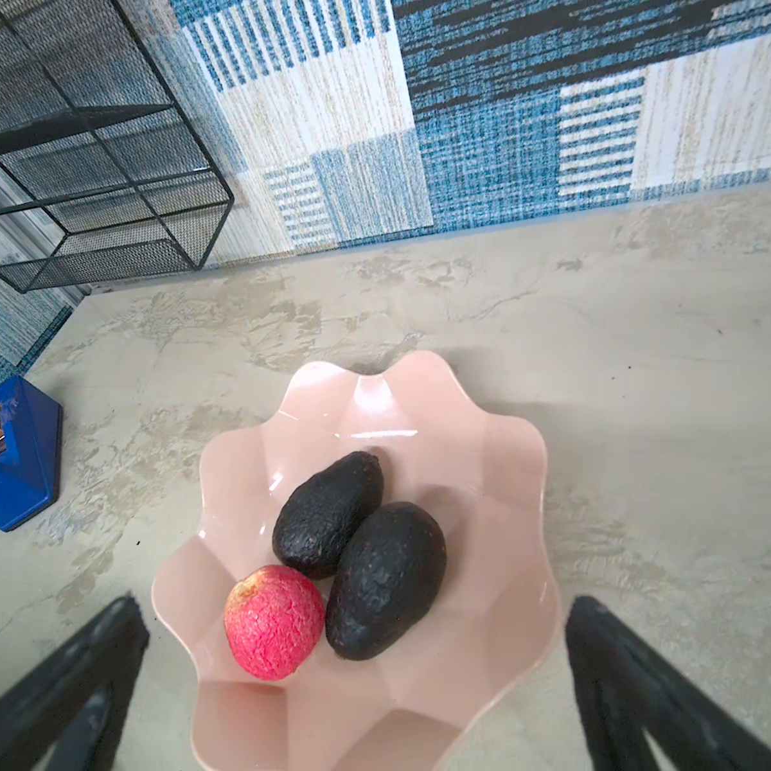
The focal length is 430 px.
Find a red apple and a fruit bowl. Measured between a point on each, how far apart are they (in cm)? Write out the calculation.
Red apple: pixel (274, 606), depth ≈ 25.0 cm
Fruit bowl: pixel (381, 713), depth ≈ 23.5 cm
Difference in the image plane ≈ 7.7 cm
Depth difference = 25.0 − 23.5 = 1.5 cm
Distance = √(difference in the image plane² + depth difference²) = √(7.7² + 1.5²) = 7.8 cm
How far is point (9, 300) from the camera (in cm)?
70.8
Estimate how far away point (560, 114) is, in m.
0.43
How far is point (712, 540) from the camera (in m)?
0.26
